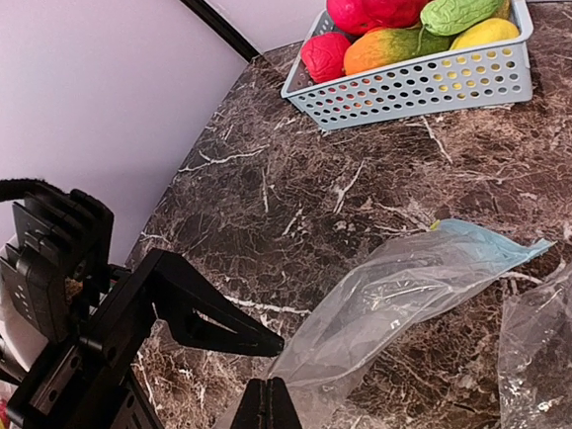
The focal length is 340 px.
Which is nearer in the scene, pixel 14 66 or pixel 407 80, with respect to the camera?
pixel 407 80

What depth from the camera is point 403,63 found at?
28.4 cm

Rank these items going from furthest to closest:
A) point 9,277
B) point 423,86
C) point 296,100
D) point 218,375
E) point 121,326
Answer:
point 296,100
point 218,375
point 423,86
point 121,326
point 9,277

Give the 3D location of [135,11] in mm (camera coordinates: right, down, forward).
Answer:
(-339, -472, 631)

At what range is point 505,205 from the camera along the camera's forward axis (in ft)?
0.807

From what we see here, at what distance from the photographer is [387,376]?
242 mm

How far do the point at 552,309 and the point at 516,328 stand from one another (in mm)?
31

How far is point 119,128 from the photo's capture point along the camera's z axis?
0.660m

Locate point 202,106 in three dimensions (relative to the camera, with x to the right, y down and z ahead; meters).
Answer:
(-0.202, -0.264, 0.779)

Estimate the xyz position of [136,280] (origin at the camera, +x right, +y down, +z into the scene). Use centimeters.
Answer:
(-7.6, 3.3, 15.8)

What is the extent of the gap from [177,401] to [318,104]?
0.411m

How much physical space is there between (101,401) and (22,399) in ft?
0.158

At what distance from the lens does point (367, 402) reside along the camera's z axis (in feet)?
0.788

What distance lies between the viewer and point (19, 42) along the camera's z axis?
1.578ft

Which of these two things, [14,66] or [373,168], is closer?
[373,168]

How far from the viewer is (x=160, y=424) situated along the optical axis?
0.367 meters

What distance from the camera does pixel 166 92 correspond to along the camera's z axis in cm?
71.7

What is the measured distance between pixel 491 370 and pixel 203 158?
2.008 feet

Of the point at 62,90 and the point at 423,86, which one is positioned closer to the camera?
the point at 423,86

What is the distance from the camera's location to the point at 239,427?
0.065m

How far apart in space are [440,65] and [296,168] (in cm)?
23.3

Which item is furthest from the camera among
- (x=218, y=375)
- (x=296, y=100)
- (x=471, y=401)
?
(x=296, y=100)

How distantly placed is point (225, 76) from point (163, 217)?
15.85 inches
